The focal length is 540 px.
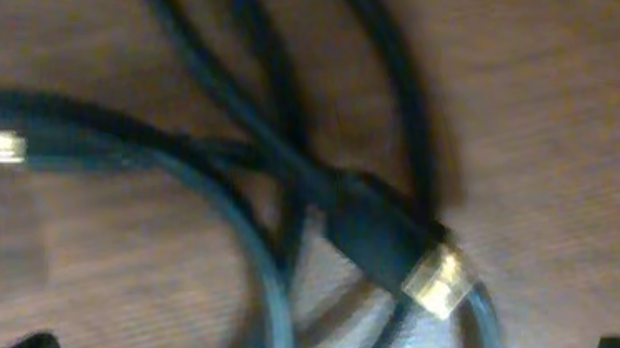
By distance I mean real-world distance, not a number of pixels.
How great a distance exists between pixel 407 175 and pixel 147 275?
0.198 feet

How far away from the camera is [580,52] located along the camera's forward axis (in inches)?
4.82

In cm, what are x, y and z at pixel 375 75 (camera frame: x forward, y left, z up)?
(11.7, -1.4, 2.1)

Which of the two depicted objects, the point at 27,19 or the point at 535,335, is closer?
the point at 27,19

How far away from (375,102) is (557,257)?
0.191ft

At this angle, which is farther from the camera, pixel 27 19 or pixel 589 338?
pixel 589 338

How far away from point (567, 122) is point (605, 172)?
0.016 m

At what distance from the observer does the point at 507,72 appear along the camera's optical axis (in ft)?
0.396

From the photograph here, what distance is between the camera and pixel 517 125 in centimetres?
12.3

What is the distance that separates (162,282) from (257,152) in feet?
0.114

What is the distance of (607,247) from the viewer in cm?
12.9

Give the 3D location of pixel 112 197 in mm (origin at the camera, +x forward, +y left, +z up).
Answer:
(114, 41, -5)

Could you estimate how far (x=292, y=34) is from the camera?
0.114m

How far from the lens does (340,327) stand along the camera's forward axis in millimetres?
124

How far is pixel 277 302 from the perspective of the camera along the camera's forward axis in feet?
0.384

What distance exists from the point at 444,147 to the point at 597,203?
0.137ft

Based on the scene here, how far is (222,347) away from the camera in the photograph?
0.397 feet

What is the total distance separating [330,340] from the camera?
0.124m

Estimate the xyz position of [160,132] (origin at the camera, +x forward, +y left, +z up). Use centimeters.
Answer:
(11.3, 3.1, 0.9)

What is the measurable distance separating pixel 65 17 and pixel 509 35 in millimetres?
94
